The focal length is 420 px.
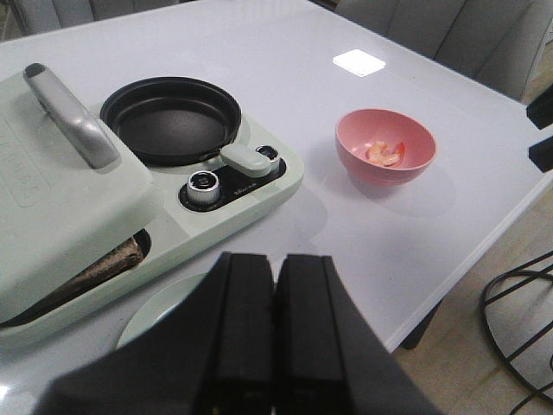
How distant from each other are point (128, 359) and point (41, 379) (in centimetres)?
36.0

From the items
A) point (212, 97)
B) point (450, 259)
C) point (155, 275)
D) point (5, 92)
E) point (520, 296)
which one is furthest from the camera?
point (520, 296)

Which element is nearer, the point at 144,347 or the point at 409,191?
the point at 144,347

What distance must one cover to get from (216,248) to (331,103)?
0.37 meters

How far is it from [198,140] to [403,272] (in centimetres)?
28.7

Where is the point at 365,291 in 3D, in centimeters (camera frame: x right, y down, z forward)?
(9.5, 11.1, 45.5)

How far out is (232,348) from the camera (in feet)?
0.25

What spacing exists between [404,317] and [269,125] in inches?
13.70

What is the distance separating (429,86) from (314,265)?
786 millimetres

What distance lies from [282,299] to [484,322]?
1.50 m

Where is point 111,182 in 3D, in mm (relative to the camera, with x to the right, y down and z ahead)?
(-134, -4, 344)

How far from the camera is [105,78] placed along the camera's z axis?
0.70 metres

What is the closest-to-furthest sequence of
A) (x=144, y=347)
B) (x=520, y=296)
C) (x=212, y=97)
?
(x=144, y=347), (x=212, y=97), (x=520, y=296)

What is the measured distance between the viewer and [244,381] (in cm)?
7.0

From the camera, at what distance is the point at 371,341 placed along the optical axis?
80mm

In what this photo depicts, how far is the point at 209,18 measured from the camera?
36.30 inches

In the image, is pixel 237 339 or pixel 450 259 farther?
pixel 450 259

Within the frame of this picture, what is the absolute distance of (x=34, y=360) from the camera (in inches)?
14.45

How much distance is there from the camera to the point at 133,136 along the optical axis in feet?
1.68

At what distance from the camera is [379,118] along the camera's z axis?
2.023 feet

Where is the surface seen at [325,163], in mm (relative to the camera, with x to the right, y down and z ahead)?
(69, -35, 605)

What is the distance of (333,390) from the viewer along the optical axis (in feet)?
0.23

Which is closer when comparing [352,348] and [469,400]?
[352,348]
